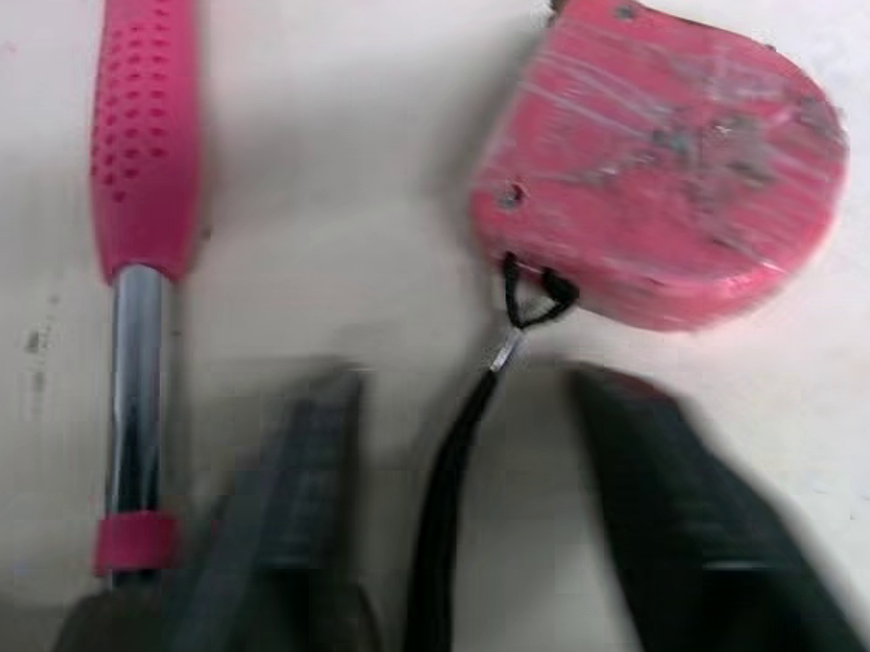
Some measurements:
1. For my lab report, what is the width of the tape measure at 669,179 (inches)?
2.2
